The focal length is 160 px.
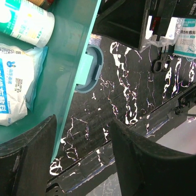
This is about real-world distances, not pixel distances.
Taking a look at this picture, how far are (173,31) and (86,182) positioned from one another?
40.0 centimetres

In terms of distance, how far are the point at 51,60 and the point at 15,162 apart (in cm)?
14.4

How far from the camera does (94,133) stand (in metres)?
0.351

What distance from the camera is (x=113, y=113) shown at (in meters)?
0.362

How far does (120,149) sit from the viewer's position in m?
0.104

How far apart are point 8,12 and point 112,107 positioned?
25.7 cm

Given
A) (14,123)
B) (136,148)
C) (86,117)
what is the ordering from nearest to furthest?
1. (136,148)
2. (14,123)
3. (86,117)

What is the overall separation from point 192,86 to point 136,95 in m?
0.249

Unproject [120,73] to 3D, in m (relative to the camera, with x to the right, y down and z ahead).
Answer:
(0.046, -0.049, 0.332)

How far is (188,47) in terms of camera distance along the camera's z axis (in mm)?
360

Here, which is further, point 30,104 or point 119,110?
point 119,110

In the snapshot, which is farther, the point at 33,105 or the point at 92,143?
the point at 92,143

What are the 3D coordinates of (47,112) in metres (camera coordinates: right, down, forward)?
(-0.056, 0.016, 0.175)

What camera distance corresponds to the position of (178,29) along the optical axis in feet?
1.157

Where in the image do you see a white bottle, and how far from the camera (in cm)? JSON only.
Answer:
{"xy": [22, 20], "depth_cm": 16.4}

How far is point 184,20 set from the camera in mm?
347

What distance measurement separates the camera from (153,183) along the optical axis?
2.39 inches

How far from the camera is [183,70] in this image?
1.503 ft
